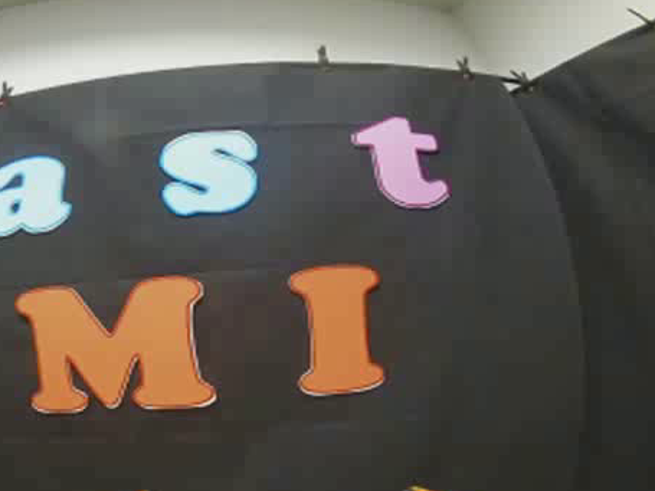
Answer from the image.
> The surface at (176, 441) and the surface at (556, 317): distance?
0.878 meters
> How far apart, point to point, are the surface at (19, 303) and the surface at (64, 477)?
0.400 meters
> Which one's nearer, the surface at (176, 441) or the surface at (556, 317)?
The surface at (176, 441)
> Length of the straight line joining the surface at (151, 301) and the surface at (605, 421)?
1.035 meters
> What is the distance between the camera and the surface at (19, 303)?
0.763 meters
